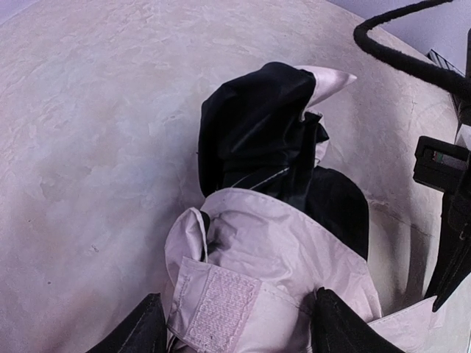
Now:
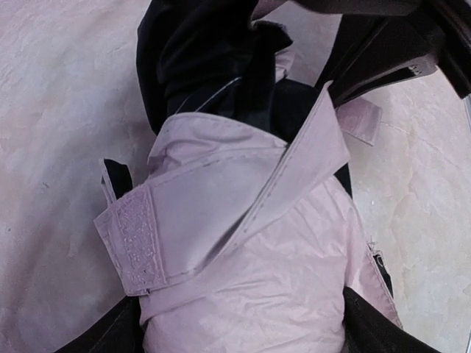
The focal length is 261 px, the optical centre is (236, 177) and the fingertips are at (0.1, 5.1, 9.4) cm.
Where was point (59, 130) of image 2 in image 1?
[111, 193]
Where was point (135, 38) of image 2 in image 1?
[197, 112]
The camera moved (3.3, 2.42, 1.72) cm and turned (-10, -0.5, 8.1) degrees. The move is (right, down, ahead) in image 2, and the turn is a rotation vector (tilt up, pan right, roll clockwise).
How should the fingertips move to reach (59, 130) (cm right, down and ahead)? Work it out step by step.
Same point in image 1: (111, 193)
Lens distortion: too large to triangulate
Estimated depth ≈ 13.3 cm
Right of the camera ≈ -10.9 cm
Down from the camera ≈ -2.9 cm
From the fingertips = (right, down, depth) - fingertips = (-10.9, -2.9, 13.3) - (0.1, 5.1, 9.4) = (-11.0, -8.0, 3.9) cm
Between the fingers? no
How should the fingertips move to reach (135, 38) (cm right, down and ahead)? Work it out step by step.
Same point in image 1: (197, 112)
Lens distortion: too large to triangulate
Estimated depth ≈ 16.6 cm
Right of the camera ≈ -7.5 cm
Down from the camera ≈ -10.4 cm
From the fingertips = (right, down, depth) - fingertips = (-7.5, -10.4, 16.6) - (0.1, 5.1, 9.4) = (-7.6, -15.5, 7.2) cm
Between the fingers? no
